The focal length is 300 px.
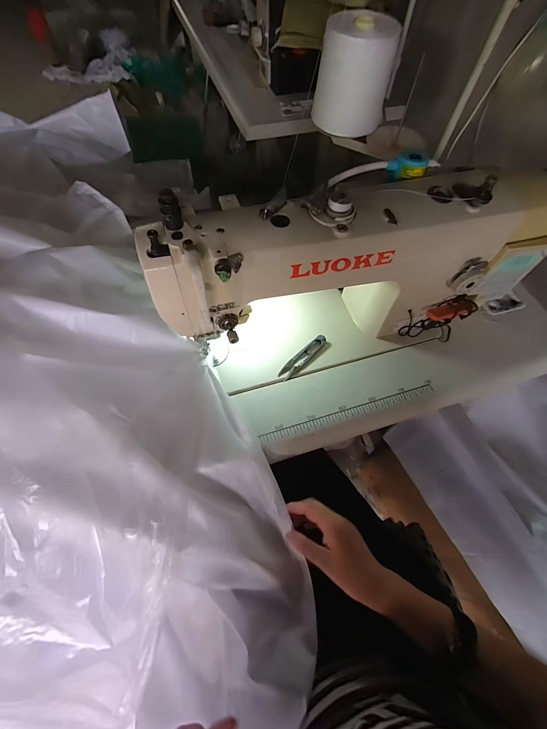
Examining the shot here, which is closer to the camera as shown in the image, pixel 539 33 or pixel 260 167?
pixel 539 33

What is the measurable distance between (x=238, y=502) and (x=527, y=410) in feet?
2.286

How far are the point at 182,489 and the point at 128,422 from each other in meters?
0.112

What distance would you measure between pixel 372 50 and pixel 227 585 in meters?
0.917

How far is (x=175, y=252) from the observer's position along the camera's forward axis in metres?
0.294

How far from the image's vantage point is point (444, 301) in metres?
0.485

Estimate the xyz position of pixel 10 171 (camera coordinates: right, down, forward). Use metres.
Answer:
(-0.830, -0.608, 0.957)

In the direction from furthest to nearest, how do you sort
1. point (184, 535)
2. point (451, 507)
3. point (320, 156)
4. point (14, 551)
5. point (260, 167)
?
point (260, 167), point (320, 156), point (451, 507), point (184, 535), point (14, 551)

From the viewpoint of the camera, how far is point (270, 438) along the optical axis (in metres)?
0.436

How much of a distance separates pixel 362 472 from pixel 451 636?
0.854m

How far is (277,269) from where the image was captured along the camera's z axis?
32.6cm

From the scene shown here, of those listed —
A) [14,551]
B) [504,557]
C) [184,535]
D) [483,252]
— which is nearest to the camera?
[14,551]

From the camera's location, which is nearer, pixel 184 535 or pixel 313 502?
pixel 184 535

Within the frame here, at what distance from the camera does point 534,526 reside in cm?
52.4

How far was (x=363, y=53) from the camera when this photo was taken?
548mm

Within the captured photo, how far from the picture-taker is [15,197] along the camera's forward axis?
56.5 centimetres

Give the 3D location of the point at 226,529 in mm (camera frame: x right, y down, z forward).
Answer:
(-62, 217, 399)

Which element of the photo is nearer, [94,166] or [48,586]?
[48,586]

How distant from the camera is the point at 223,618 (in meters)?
0.418

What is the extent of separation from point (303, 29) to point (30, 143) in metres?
0.889

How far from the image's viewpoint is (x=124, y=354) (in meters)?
0.418

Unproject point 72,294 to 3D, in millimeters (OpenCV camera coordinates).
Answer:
(-276, -96, 418)

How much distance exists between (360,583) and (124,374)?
1.318 feet
